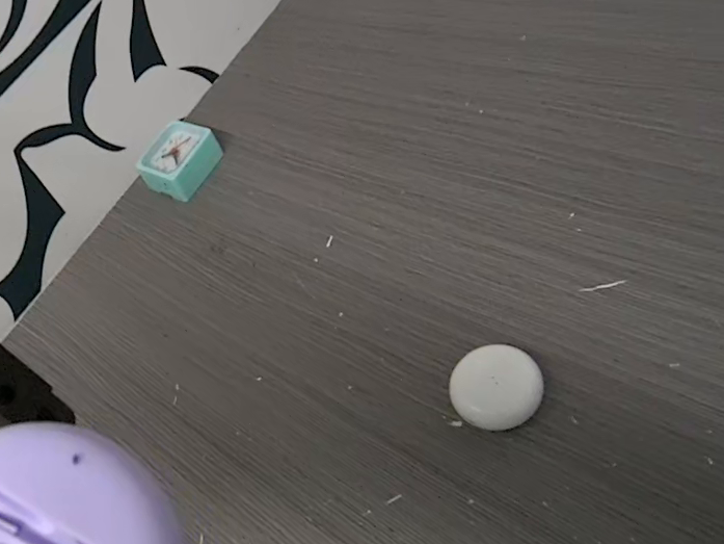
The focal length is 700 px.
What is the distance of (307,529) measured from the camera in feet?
1.410

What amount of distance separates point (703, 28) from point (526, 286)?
0.220 meters

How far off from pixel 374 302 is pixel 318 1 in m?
0.373

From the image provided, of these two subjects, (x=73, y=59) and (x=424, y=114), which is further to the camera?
(x=73, y=59)

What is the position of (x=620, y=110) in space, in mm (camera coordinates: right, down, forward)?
(162, -97, 563)

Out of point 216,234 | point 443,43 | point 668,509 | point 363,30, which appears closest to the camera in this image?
point 668,509

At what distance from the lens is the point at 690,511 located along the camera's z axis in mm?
394

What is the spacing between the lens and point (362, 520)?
426 mm

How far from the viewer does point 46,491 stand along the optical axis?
0.096 meters

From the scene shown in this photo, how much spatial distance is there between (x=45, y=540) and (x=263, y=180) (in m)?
0.541

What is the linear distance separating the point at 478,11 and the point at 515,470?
39.6 cm

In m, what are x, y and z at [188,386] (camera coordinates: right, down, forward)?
(-0.134, 0.083, 0.520)

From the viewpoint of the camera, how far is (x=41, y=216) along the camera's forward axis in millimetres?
688

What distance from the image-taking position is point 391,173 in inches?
23.29

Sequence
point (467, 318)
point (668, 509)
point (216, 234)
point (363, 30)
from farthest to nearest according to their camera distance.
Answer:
point (363, 30) > point (216, 234) > point (467, 318) > point (668, 509)

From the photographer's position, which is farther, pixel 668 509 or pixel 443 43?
pixel 443 43

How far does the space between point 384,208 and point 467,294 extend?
0.104m

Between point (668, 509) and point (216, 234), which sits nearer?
point (668, 509)

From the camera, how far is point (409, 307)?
0.510 metres

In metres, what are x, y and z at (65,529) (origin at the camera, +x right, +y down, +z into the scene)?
(-0.044, 0.036, 0.095)

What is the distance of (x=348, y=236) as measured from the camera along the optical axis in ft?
1.851

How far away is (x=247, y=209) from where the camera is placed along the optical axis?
61.4 cm

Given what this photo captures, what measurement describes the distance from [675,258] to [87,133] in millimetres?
532
